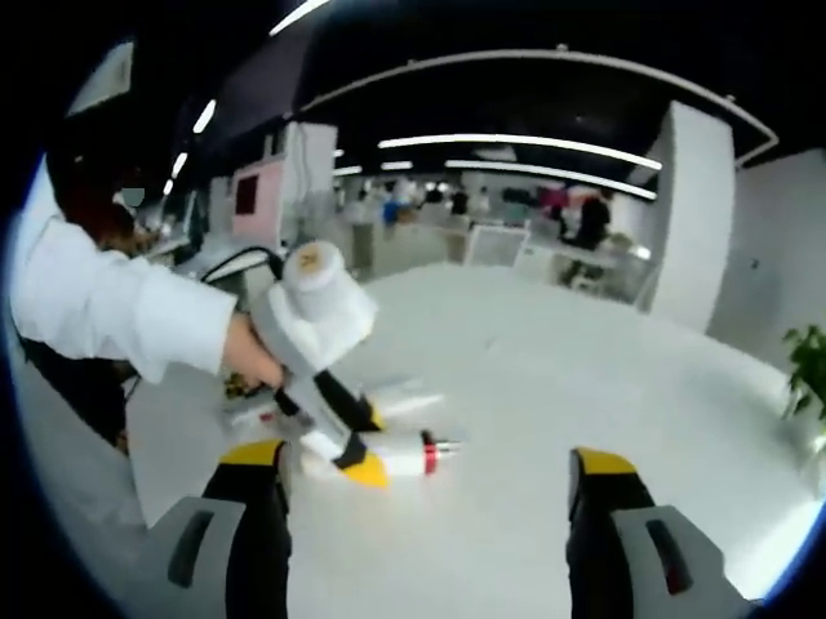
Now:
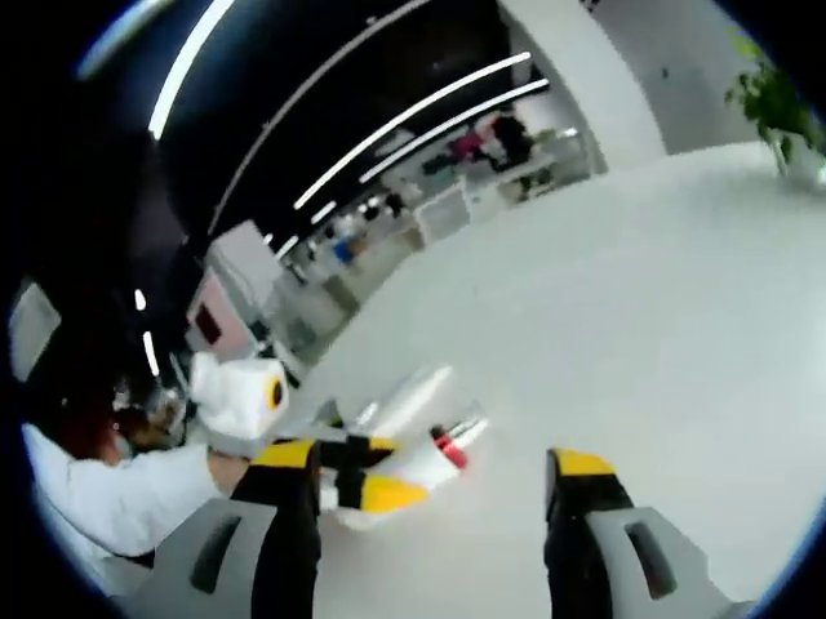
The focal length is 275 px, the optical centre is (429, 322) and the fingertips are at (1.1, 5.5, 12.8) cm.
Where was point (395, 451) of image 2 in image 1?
[382, 431]
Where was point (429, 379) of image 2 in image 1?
[420, 396]
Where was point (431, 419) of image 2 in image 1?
[420, 424]
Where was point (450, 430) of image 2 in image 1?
[438, 442]
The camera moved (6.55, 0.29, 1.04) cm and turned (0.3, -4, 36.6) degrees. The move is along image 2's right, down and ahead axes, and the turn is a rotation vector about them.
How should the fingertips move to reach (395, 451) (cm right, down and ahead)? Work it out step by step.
Match in image 1: (382, 431)
Lens distortion: small
With the camera's turn undone = (382, 431) rotated by (-0.3, 4, -36.6) degrees = (475, 433)
Shift in x = 475 − 395 = 80 px
Pixels from centre = 475 − 429 = 46 px
Depth = (focal length × move right − pixels from centre × move ahead) / shift = (275 × 6.55 − 46 × 1.04) / 80 = (1801.25 − 47.84) / 80 = 1753.41 / 80 = 21.9 cm
Right of the camera ≈ -2.9 cm
Down from the camera ≈ 11.3 cm
From the fingertips = (right, down, depth) − fingertips = (-2.9, 11.3, 21.9) − (1.1, 5.5, 12.8) = (-4.0, 5.8, 9.1) cm
Between the fingers? no
